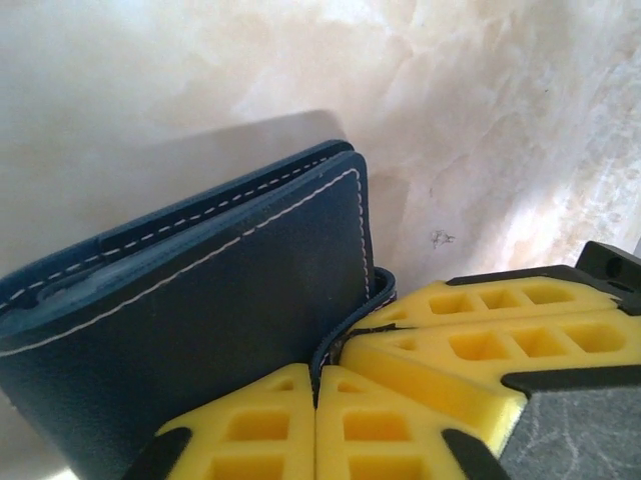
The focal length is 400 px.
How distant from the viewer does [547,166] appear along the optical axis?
0.18 meters

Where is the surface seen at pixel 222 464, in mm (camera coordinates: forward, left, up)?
(57, 13, -33)

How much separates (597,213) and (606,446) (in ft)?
0.87

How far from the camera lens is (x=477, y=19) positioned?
0.11 metres

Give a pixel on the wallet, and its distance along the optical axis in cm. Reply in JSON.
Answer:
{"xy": [200, 310], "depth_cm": 6.9}

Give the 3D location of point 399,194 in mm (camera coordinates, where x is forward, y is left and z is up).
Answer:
(117, -25, 14)

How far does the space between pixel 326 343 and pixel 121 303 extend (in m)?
0.05

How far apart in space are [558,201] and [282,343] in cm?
19.7

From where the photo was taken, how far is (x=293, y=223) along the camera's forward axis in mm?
78

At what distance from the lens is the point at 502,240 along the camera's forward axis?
182mm

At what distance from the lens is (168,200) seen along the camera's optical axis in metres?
0.07

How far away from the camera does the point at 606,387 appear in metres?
0.07

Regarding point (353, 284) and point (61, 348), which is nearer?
point (61, 348)

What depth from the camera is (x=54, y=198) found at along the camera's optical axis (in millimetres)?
60

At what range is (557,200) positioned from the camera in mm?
213

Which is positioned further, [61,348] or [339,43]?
[339,43]

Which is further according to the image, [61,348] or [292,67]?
[292,67]

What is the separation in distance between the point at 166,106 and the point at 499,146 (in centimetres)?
12.5
